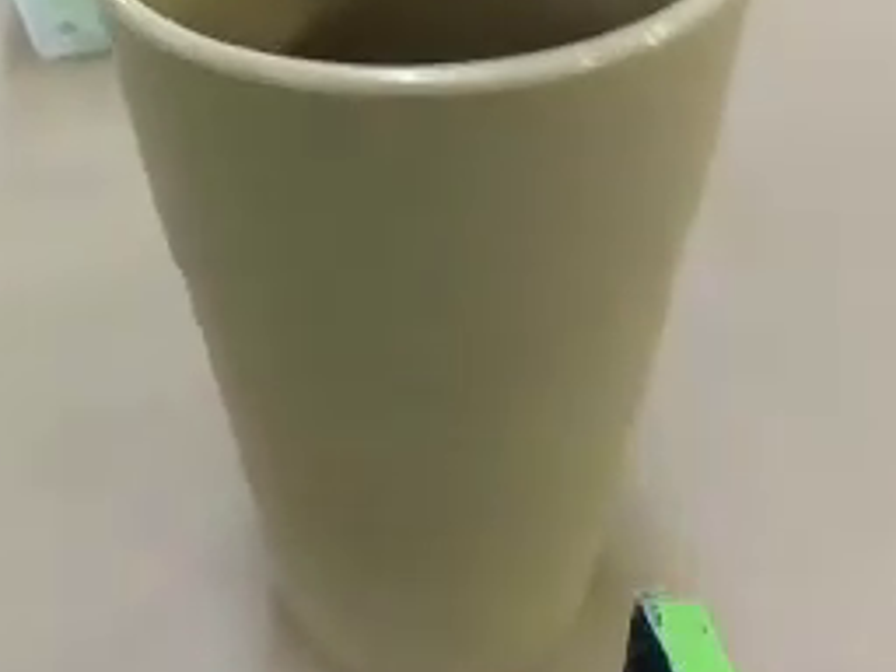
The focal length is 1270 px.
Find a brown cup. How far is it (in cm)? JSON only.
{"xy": [425, 5], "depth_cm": 20.6}
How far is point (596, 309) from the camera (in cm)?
16.3
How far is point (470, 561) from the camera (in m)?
0.20
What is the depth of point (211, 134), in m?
0.15
